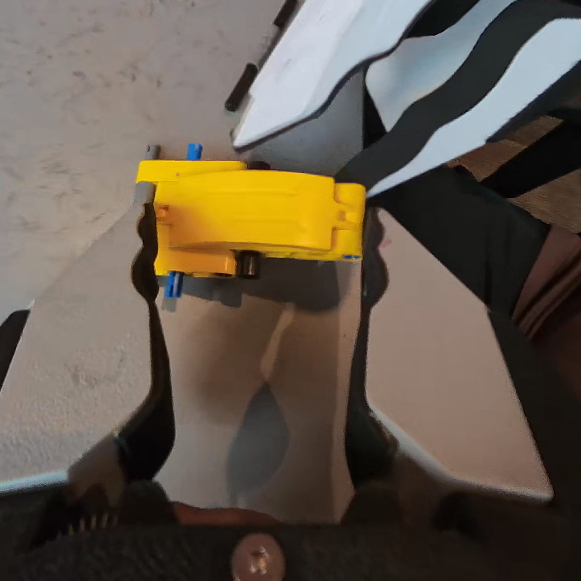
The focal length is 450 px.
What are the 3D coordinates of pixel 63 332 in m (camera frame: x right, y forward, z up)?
(-0.043, 0.083, -0.007)

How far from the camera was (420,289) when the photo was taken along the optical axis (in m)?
0.099

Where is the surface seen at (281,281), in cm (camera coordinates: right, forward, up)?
(-0.4, 17.2, 0.5)

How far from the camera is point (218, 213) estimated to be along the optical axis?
136 millimetres

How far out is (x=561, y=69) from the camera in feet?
0.460

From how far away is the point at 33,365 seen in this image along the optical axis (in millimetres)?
77

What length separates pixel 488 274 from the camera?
329 millimetres

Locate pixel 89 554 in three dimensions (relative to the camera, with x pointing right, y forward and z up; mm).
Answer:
(-23, 52, -29)

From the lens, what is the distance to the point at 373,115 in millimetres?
222

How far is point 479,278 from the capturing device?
32.6 centimetres

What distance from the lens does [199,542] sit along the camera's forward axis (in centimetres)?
5.4

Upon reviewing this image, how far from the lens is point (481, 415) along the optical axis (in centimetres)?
7.5
